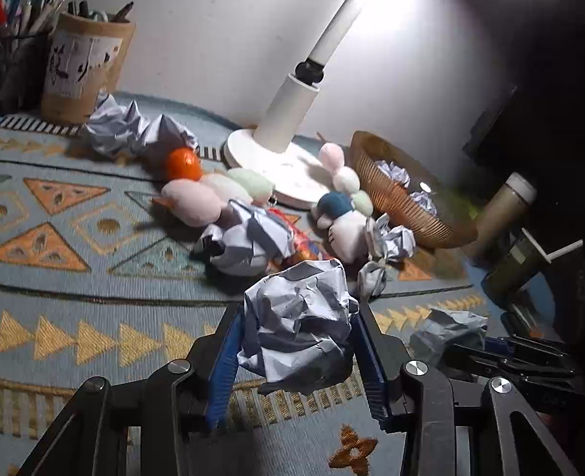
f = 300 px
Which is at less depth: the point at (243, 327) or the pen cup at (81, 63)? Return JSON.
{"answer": "point at (243, 327)"}

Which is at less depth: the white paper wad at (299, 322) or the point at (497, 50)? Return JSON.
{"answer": "white paper wad at (299, 322)"}

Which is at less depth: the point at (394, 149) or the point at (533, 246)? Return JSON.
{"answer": "point at (533, 246)"}

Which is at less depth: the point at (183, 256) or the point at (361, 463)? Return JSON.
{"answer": "point at (361, 463)"}

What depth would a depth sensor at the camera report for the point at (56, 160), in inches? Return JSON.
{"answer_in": 7.9}

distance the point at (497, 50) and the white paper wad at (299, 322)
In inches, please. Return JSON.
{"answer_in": 27.6}

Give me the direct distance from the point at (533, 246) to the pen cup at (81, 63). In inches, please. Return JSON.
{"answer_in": 26.4}

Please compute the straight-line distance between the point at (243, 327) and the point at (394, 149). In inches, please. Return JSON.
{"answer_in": 21.3}

